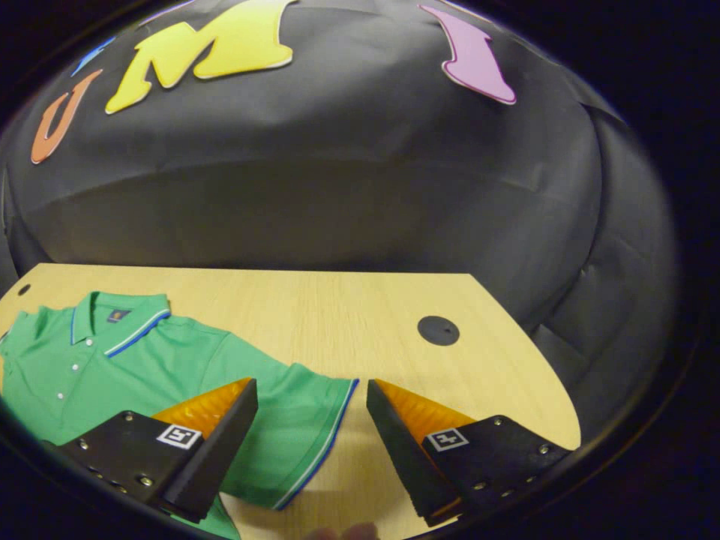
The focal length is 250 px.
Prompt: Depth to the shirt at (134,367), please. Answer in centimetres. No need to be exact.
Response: 14 centimetres.

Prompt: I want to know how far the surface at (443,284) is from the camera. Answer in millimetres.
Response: 372 millimetres.

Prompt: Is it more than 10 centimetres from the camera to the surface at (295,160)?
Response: Yes.

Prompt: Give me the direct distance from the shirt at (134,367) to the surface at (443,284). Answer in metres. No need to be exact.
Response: 0.43 metres.

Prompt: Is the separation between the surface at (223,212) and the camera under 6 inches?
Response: No.

